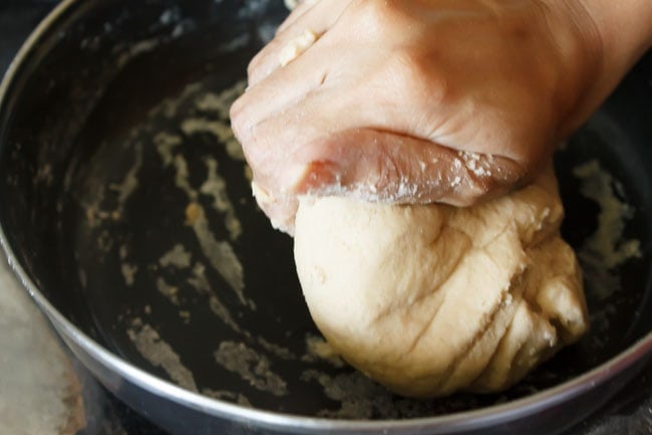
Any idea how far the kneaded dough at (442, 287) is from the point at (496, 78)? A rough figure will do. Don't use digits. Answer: eighty-one millimetres
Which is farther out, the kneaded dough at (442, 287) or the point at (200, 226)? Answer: the point at (200, 226)
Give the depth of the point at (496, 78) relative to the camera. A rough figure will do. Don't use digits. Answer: three hundred ninety-six millimetres
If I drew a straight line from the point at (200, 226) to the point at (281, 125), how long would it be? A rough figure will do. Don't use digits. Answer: one hundred thirty-eight millimetres
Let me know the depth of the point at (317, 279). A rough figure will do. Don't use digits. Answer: four hundred thirty-two millimetres
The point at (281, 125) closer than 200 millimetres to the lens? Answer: nope
